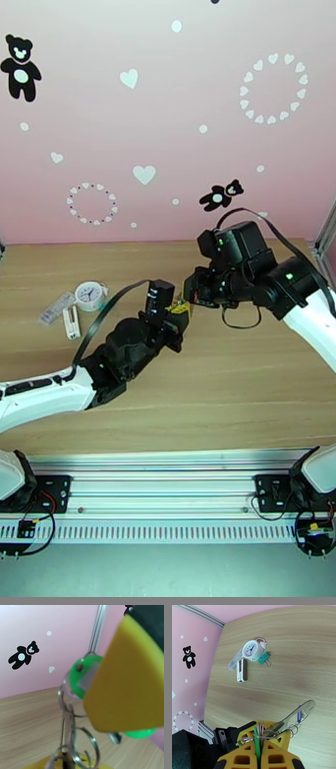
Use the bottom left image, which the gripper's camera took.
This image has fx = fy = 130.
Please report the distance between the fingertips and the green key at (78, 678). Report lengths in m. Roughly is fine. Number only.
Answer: 0.06
